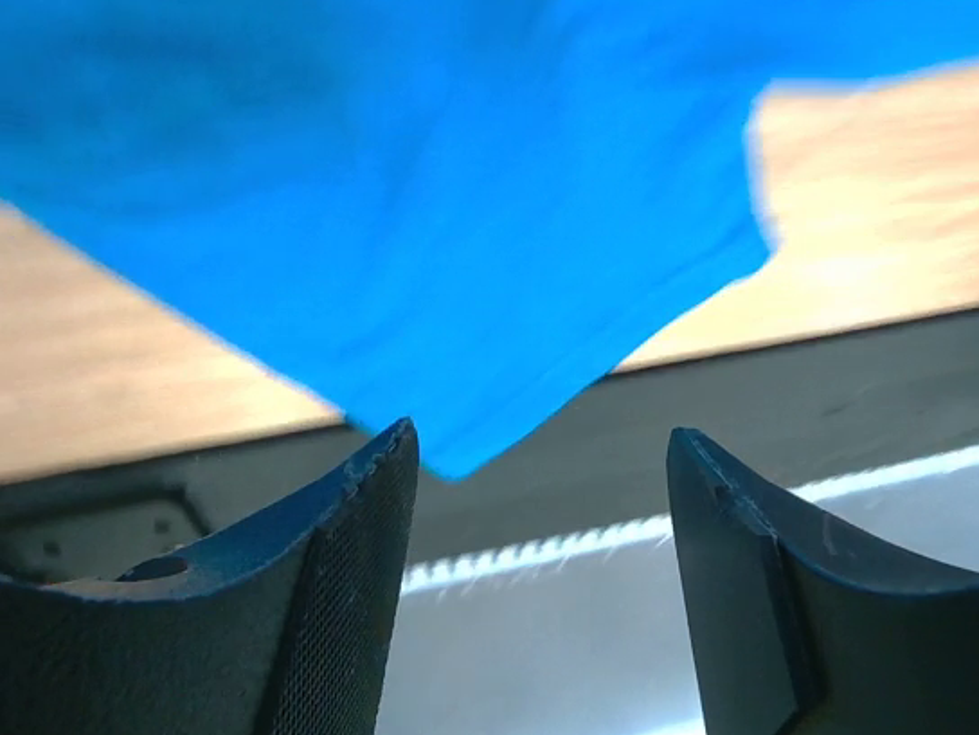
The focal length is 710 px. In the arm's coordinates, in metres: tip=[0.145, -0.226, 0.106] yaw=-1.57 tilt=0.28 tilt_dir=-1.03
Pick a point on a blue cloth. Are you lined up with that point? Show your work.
Blue cloth: at (427, 157)
Where the gripper would land: (473, 208)
Error right in the picture ≈ -0.012 m
Error up in the picture ≈ 0.019 m
Picture right, in the arm's axes = (cos(yaw), sin(yaw)) = (cos(-1.57), sin(-1.57)) = (0.001, -1.000)
Picture up, in the arm's axes = (-sin(yaw), cos(yaw)) = (1.000, 0.001)
Move = error right × picture right + error up × picture up = -0.012 × (0.001, -1.000) + 0.019 × (1.000, 0.001) = (0.019, 0.012) m
Goal = tip + move = (0.145, -0.226) + (0.019, 0.012) = (0.164, -0.214) m
Length of the move = √(0.019² + 0.012²) = 0.022 m
Lined up (within 0.02 m)? 0.022 ≥ 0.02, so no
